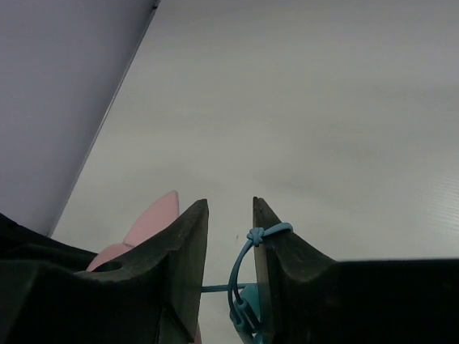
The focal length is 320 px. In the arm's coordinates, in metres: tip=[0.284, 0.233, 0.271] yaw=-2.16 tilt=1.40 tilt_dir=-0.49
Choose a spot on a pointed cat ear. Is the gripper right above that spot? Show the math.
Pointed cat ear: at (161, 214)
Where the gripper would land: (357, 277)
Offset right in the image ≈ -0.065 m
Offset up in the image ≈ 0.015 m
Image right, in the arm's axes = (cos(yaw), sin(yaw)) = (cos(-2.16), sin(-2.16)) = (-0.556, -0.831)
Image up, in the arm's axes = (-sin(yaw), cos(yaw)) = (0.831, -0.556)
Move = offset right * image right + offset up * image up = -0.065 * (-0.556, -0.831) + 0.015 * (0.831, -0.556) = (0.049, 0.046) m
Goal = tip + move = (0.284, 0.233) + (0.049, 0.046) = (0.333, 0.279) m
Distance to move = sqrt(0.049^2 + 0.046^2) = 0.067 m
Lined up (within 0.02 m)? 0.067 >= 0.02, so no
